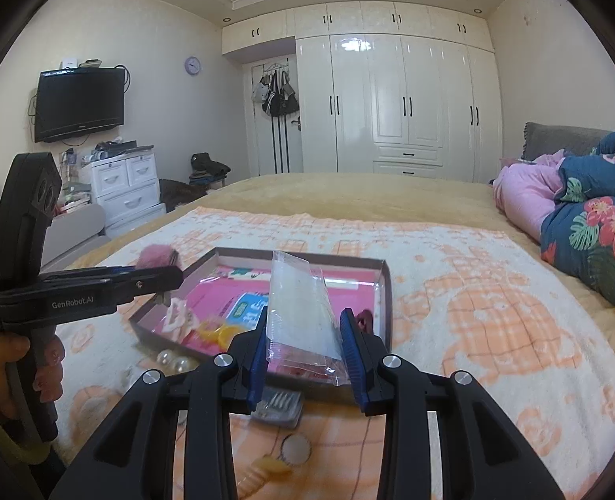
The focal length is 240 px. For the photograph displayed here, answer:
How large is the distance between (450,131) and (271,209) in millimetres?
2391

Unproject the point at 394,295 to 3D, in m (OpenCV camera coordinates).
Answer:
(0.123, 0.065, 0.325)

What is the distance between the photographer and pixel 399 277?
1.194 feet

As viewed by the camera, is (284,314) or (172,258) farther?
(172,258)

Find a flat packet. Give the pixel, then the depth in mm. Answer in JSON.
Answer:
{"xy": [280, 406], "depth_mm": 169}

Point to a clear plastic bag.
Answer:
(300,311)

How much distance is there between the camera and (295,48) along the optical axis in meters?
2.324

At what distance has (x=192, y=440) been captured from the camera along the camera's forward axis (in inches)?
1.63

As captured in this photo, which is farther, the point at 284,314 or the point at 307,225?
the point at 307,225

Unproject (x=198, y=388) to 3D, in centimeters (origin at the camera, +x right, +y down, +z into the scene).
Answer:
(-3.4, 4.2, 6.0)

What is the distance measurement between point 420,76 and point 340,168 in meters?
1.462

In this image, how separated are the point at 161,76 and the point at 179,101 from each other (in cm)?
35.8

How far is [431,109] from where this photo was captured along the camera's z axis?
80.18 inches

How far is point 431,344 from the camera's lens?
0.234m

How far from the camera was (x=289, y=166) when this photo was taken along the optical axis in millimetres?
3230

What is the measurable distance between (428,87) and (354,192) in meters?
2.065

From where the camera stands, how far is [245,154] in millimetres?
3282

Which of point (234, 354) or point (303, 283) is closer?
point (234, 354)

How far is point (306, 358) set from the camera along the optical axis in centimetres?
9.0
